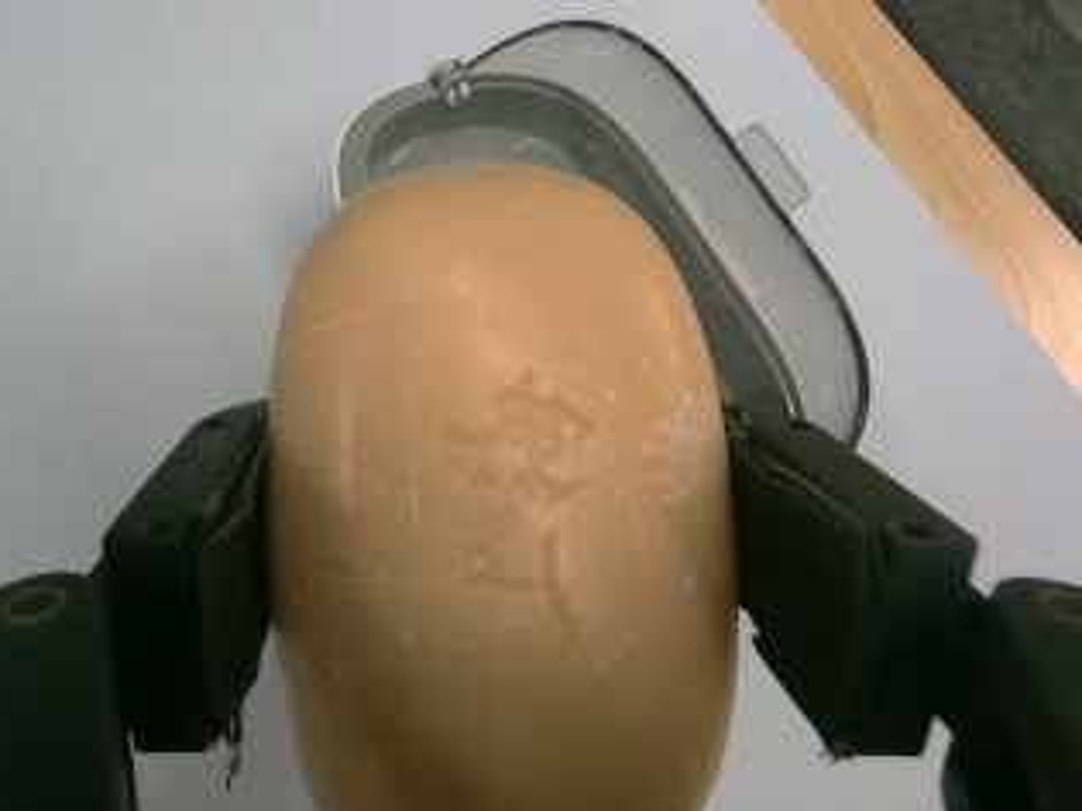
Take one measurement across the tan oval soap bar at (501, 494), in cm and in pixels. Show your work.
Real span ~ 5.2 cm
Edges: (269, 494), (729, 494)
Apparent span = 729 - 269 = 460 px
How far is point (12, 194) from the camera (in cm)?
20.7
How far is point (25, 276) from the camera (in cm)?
20.1
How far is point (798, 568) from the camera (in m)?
0.077
